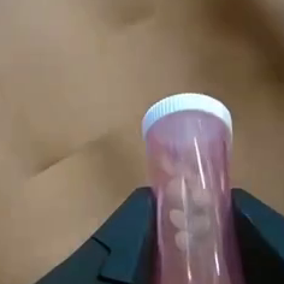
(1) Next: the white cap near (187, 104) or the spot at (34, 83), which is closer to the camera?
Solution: the white cap near (187, 104)
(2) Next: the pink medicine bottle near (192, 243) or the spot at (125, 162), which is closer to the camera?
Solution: the pink medicine bottle near (192, 243)
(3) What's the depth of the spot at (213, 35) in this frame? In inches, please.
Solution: 8 in
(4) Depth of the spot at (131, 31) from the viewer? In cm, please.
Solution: 21 cm
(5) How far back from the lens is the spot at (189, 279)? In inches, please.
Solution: 3 in
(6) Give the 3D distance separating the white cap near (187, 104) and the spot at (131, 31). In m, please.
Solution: 0.11 m
